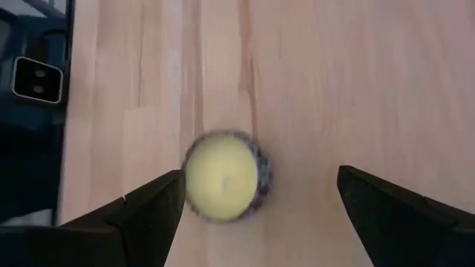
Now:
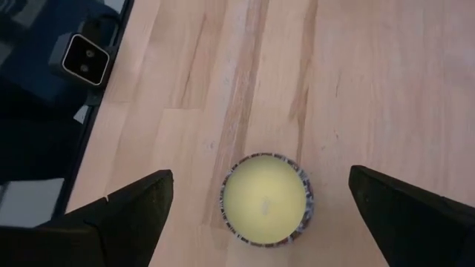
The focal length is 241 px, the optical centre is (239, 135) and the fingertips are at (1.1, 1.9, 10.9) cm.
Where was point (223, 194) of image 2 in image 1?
[185, 180]
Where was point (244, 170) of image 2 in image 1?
[199, 154]
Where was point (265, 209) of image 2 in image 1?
[223, 186]
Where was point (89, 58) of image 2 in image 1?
[40, 78]
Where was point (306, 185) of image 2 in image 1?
[257, 155]
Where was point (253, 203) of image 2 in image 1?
[213, 183]
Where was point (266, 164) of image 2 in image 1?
[217, 142]
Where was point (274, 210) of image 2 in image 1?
[231, 185]
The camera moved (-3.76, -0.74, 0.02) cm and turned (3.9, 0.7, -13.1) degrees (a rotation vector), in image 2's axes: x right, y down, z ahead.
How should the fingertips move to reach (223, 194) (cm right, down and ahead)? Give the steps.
Same point in image 1: (185, 180)
Lens distortion: small
With the camera's turn undone = (185, 180) rotated by (-3.9, -0.7, 13.1) degrees = (170, 183)
Parallax in x = 170 - 223 = -53 px
Pixels from centre = 170 - 239 = -69 px
Depth = (focal length · move right - pixels from centre · move ahead) / parallax = (241 · (-3.76) - (-69) · 0.02) / (-53) = (-906.16 - (-1.38)) / (-53) = -904.78 / (-53) = 17.1 cm
Right of the camera = (x - centre x) · depth / focal length = (223 - 239) · 17.1 / 241 = -1.1 cm
Down from the camera = (y - centre y) · depth / focal length = (194 - 135) · 17.1 / 241 = 4.2 cm
Offset = (right, down, depth) - fingertips = (-1.1, 4.2, 17.1) - (1.1, 1.9, 10.9) = (-2.2, 2.3, 6.2) cm
Between the fingers? no
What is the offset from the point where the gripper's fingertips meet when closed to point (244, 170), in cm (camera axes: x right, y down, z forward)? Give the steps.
Same point in image 1: (199, 154)
Lens distortion: small
With the camera's turn undone = (199, 154) rotated by (-3.9, -0.7, 13.1) degrees = (191, 161)
Parallax in x = 191 - 244 = -53 px
Pixels from centre = 191 - 239 = -48 px
Depth = (focal length · move right - pixels from centre · move ahead) / parallax = (241 · (-3.76) - (-48) · 0.02) / (-53) = (-906.16 - (-0.96)) / (-53) = -905.2 / (-53) = 17.1 cm
Right of the camera = (x - centre x) · depth / focal length = (244 - 239) · 17.1 / 241 = 0.4 cm
Down from the camera = (y - centre y) · depth / focal length = (170 - 135) · 17.1 / 241 = 2.5 cm
Offset = (right, down, depth) - fingertips = (0.4, 2.5, 17.1) - (1.1, 1.9, 10.9) = (-0.7, 0.6, 6.2) cm
Between the fingers? no
